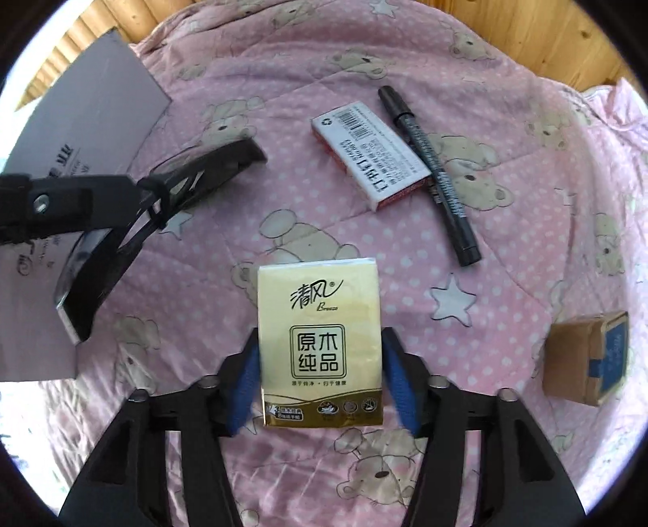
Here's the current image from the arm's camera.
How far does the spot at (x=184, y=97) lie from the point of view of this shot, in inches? It's roughly 7.0 inches from the lens.
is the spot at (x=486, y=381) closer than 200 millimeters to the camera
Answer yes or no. Yes.
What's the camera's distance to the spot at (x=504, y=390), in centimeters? That's 6.3 centimeters.
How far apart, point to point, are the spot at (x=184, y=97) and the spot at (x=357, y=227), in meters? I get 0.221 meters.
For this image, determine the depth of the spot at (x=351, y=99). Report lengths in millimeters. Approximately 150 millimeters.
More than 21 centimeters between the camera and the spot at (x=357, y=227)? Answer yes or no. No.
